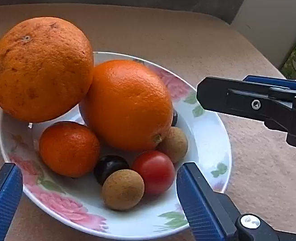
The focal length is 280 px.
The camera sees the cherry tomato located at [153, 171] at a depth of 184 mm.
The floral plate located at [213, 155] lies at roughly 218 mm from the camera.
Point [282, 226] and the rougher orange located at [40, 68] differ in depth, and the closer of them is the rougher orange located at [40, 68].
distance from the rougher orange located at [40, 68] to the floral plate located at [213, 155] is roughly 147 mm
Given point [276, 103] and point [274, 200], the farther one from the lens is point [274, 200].
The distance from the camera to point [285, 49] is 725 mm.
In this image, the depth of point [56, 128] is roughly 174 mm.
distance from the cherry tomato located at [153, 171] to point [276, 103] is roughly 95 mm
